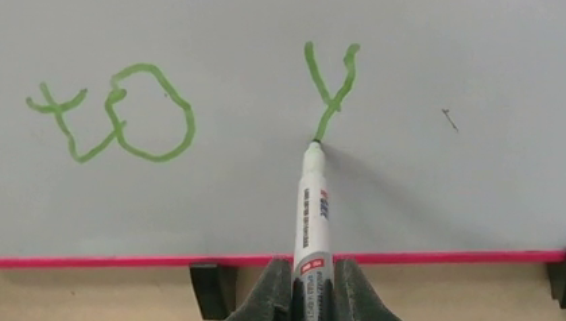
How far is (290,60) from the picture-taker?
0.206 meters

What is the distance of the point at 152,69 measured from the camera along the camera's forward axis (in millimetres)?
214

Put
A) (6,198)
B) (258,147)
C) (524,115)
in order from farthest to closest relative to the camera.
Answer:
(6,198)
(258,147)
(524,115)

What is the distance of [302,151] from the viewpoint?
226mm

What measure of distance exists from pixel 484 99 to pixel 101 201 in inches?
6.22

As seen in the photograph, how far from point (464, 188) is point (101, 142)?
0.143 metres

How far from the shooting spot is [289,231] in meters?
0.246

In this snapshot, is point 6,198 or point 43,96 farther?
point 6,198

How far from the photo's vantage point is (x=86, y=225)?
25.7 centimetres

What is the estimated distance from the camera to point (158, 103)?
8.71 inches

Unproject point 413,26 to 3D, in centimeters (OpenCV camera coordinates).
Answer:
(4.3, -4.4, 19.5)

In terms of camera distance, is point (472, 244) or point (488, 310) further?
point (488, 310)

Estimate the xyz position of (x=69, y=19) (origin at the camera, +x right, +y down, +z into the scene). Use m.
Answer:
(-0.072, -0.047, 0.208)

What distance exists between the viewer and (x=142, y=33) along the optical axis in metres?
0.208

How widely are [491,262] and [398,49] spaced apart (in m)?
0.104

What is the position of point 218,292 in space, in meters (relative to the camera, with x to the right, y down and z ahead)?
(-0.028, 0.058, 0.255)

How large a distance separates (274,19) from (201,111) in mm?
45

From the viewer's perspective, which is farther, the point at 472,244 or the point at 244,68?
the point at 472,244

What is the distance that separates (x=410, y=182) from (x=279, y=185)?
2.04 inches

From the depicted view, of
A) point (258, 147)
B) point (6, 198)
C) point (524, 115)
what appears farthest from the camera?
point (6, 198)

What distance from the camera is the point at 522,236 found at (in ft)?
0.767

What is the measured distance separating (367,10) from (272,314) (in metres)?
0.123

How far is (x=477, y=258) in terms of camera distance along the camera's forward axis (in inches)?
9.52
